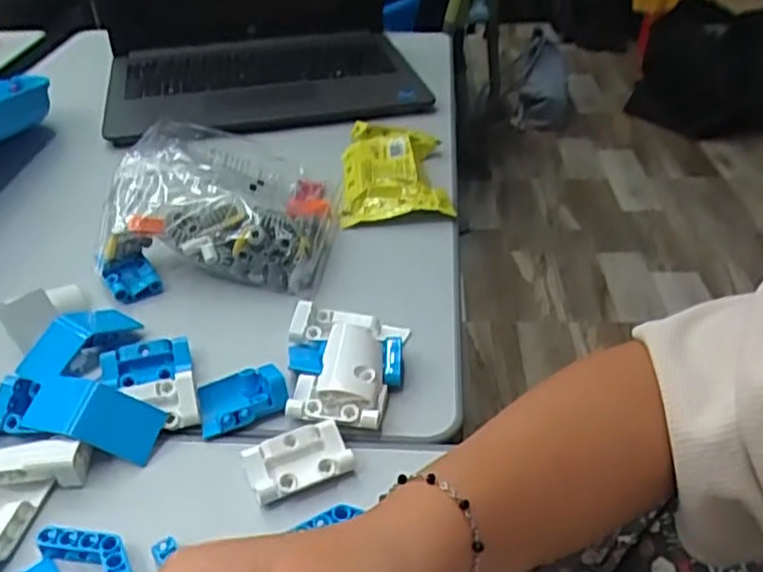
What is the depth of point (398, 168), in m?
0.61
